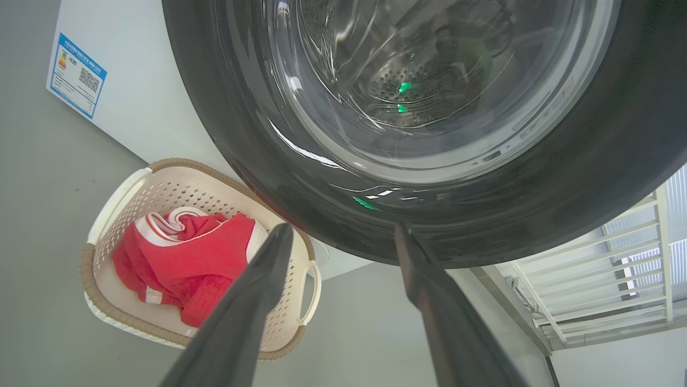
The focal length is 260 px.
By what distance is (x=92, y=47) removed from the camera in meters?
0.32

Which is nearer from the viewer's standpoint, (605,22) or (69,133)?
(605,22)

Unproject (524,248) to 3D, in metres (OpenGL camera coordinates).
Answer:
(0.200, -0.067, -0.286)

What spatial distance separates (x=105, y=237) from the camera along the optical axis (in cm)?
29.1

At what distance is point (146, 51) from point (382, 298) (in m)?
0.81

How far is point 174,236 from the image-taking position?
36.2 centimetres

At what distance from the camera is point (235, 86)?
11.77 inches

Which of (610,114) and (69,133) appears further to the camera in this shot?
(69,133)

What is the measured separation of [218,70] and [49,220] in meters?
0.31

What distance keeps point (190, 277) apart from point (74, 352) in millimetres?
159

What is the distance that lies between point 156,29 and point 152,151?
20.2cm

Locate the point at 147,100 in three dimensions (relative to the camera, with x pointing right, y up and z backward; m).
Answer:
(-0.275, 0.122, -0.364)

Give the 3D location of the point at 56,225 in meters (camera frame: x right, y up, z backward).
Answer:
(-0.388, -0.052, -0.339)

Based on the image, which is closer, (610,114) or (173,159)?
(610,114)

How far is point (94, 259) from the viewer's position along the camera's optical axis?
263 mm

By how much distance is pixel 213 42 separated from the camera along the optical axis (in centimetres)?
27.0

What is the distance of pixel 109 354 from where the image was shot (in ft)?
1.05

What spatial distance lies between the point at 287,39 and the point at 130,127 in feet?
0.96

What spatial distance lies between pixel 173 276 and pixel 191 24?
0.29 m

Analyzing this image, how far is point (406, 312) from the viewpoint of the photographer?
88.7 centimetres

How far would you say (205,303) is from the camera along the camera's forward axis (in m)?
0.33
